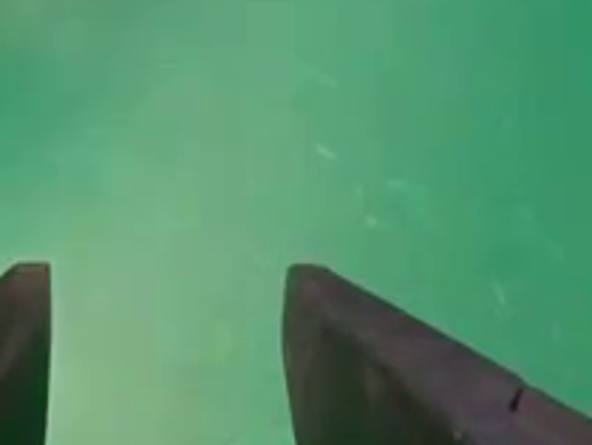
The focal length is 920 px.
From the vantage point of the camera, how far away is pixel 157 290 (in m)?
0.269

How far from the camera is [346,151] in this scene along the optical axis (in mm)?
311

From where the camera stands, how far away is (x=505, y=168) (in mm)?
322

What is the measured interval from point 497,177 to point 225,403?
0.399 feet

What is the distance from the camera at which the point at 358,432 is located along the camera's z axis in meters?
0.087

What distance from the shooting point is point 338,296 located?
9.9cm

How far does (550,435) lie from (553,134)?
272mm

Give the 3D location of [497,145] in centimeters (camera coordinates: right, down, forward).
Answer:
(6.3, -2.6, 32.6)

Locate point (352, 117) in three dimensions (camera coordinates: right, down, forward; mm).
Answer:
(17, -35, 319)

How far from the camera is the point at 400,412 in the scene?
0.259 feet

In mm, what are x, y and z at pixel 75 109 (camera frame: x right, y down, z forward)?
(-73, -37, 297)

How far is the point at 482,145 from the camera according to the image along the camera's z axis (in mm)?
325

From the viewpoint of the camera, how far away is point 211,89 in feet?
1.027

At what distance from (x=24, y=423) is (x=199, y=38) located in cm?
25.2

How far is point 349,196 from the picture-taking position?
30.2cm
